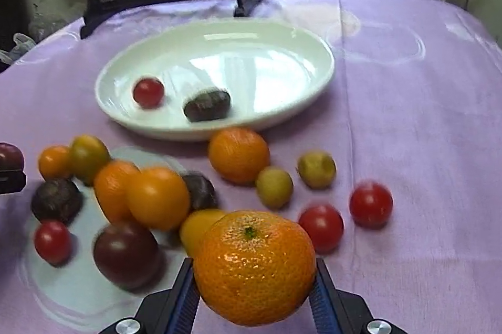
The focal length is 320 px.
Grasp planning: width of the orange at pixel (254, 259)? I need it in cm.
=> 4.0 cm
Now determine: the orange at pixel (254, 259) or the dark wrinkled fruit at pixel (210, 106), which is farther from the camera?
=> the dark wrinkled fruit
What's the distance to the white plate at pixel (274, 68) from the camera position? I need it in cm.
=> 35.0 cm
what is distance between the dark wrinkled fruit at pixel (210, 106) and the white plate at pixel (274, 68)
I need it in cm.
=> 12.1 cm
